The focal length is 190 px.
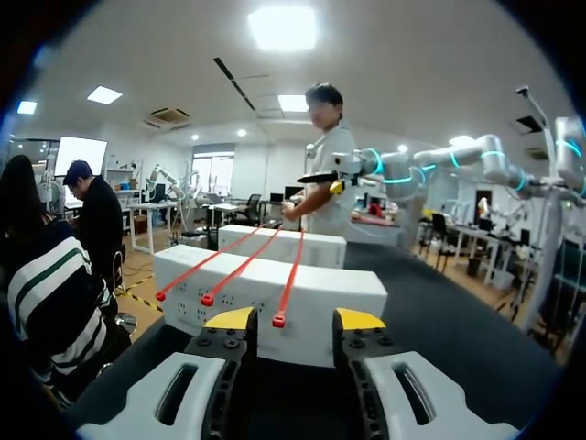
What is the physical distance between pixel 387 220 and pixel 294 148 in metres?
3.400

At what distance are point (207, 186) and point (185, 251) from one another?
214.58 inches

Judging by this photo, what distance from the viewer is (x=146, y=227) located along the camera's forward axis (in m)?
3.506

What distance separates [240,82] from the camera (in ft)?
7.055

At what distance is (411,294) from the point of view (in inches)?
15.04

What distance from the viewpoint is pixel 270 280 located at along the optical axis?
181 millimetres

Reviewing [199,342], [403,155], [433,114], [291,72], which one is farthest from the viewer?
[433,114]

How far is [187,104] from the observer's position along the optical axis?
258.9 cm

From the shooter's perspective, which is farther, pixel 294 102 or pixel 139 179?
pixel 139 179

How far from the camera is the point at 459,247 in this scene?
113.60 inches

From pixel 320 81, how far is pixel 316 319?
2855mm

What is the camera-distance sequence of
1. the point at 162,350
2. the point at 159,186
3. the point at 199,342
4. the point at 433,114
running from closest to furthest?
the point at 199,342 < the point at 162,350 < the point at 433,114 < the point at 159,186

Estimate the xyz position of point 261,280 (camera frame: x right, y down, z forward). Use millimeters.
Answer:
(-34, 51, 178)

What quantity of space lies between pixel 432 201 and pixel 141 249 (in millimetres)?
6532

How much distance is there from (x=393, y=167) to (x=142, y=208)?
3.038m

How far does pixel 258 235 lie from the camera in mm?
397

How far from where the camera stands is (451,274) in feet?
7.936

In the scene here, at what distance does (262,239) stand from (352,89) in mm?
2825

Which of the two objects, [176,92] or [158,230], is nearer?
[176,92]

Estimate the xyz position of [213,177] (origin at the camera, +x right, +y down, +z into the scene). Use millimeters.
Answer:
(-2316, -1361, 4921)

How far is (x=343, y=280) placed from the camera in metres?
0.195

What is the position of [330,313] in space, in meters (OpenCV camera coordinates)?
(0.032, 0.084, 0.173)

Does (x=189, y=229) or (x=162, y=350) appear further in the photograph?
(x=189, y=229)
